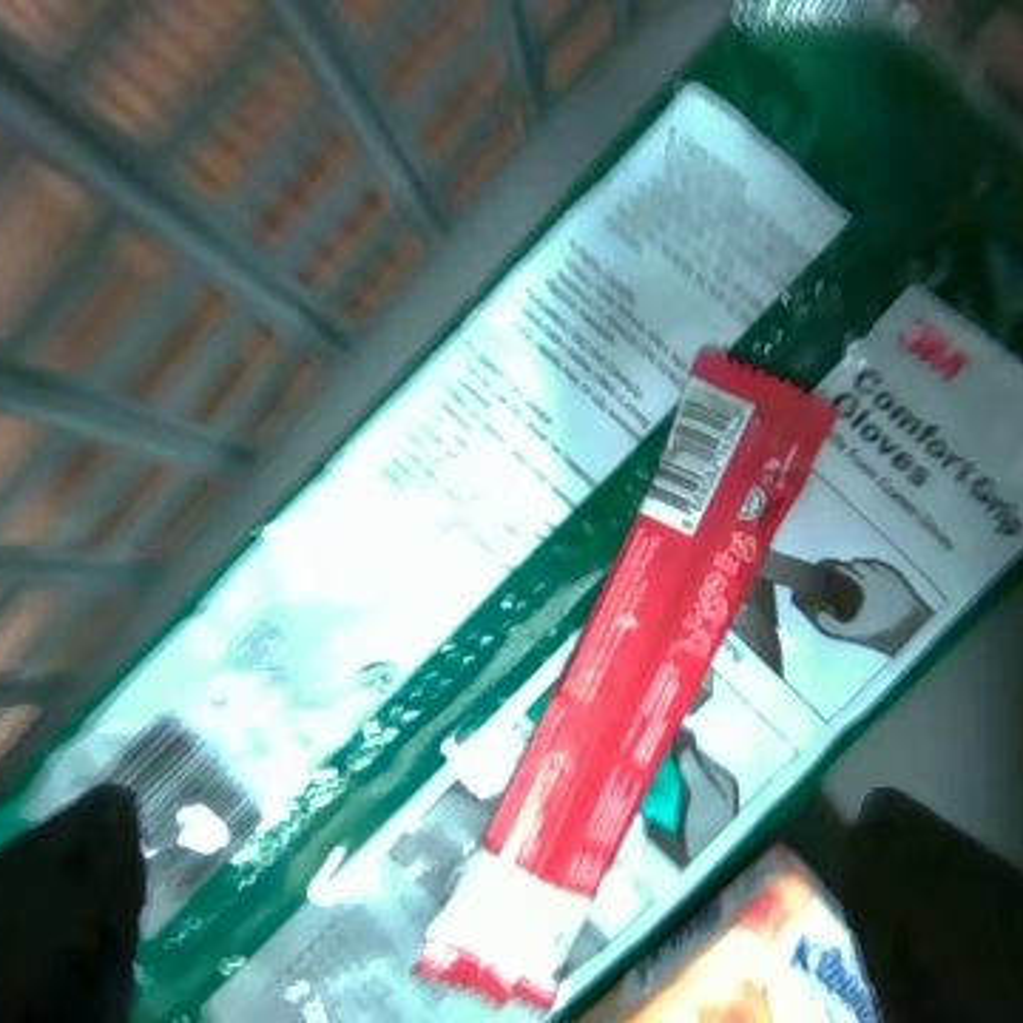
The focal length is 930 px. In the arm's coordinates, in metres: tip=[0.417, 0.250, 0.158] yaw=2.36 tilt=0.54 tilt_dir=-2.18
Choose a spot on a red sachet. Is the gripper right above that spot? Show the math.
Red sachet: pixel (748, 430)
Where the gripper would land: (535, 696)
Gap right in the image ≈ 0.048 m
Gap up in the image ≈ 0.061 m
Image right, in the arm's axes = (cos(yaw), sin(yaw)) = (cos(2.36), sin(2.36)) = (-0.710, 0.704)
Image up, in the arm's axes = (-sin(yaw), cos(yaw)) = (-0.704, -0.710)
Move = gap right · image right + gap up · image up = 0.048 · (-0.710, 0.704) + 0.061 · (-0.704, -0.710) = (-0.077, -0.010) m
Goal = tip + move = (0.417, 0.250) + (-0.077, -0.010) = (0.340, 0.240) m
Length of the move = √((-0.077)² + (-0.010)²) = 0.078 m
Lined up (within 0.02 m)? 0.078 ≥ 0.02, so no
